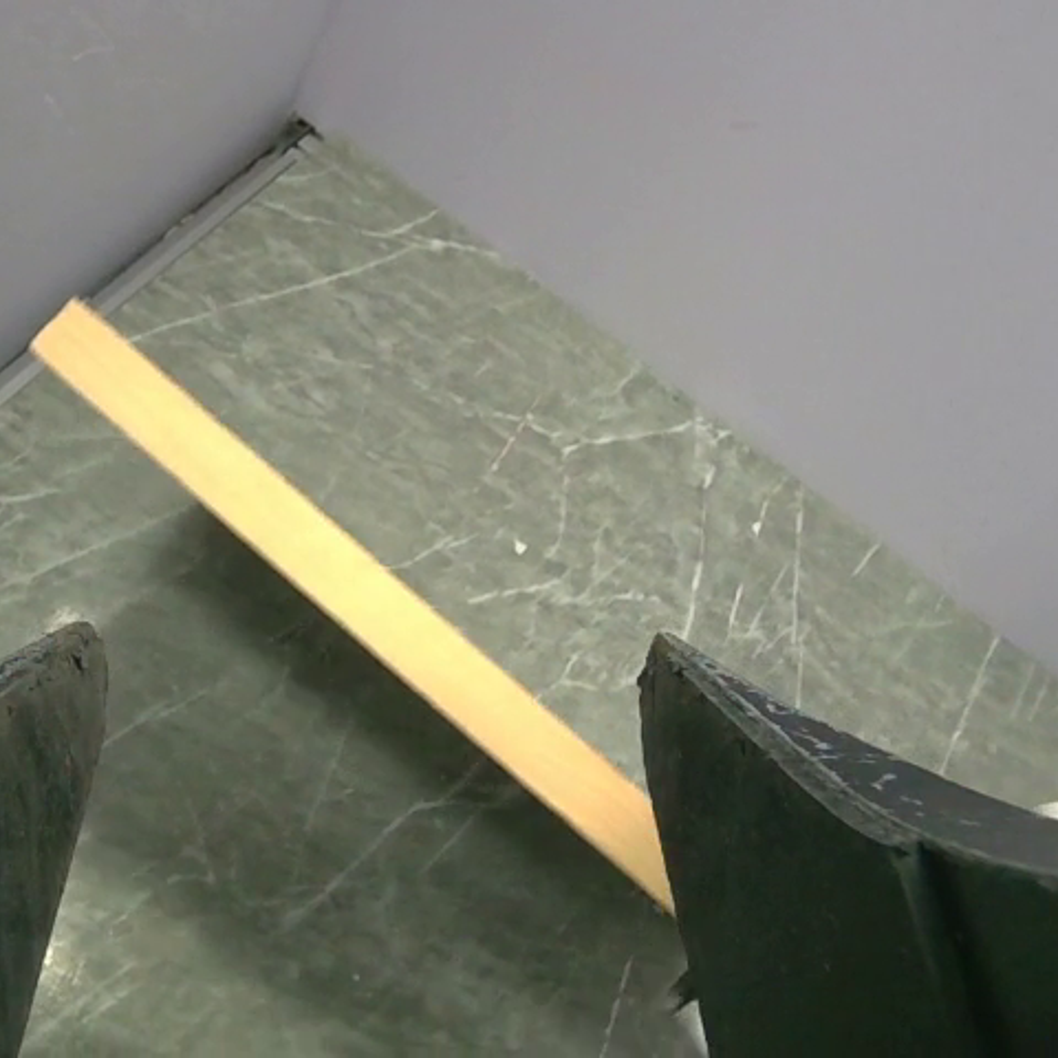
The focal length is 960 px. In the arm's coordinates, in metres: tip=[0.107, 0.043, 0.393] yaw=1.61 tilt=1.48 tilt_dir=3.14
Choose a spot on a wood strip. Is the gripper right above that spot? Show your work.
Wood strip: pixel (267, 512)
Spot straight below the gripper: (49, 977)
Offset right in the image ~ 0.007 m
Offset up in the image ~ 0.093 m
Image right, in the arm's axes = (cos(yaw), sin(yaw)) = (cos(1.61), sin(1.61)) = (-0.039, 0.999)
Image up, in the arm's axes = (-sin(yaw), cos(yaw)) = (-0.999, -0.039)
Move = offset right * image right + offset up * image up = 0.007 * (-0.039, 0.999) + 0.093 * (-0.999, -0.039) = (-0.093, 0.003) m
New position = tip + move = (0.107, 0.043) + (-0.093, 0.003) = (0.014, 0.046) m
Length of the move = sqrt((-0.093)**2 + 0.003**2) = 0.093 m
Lined up (within 0.02 m)? 0.093 >= 0.02, so no
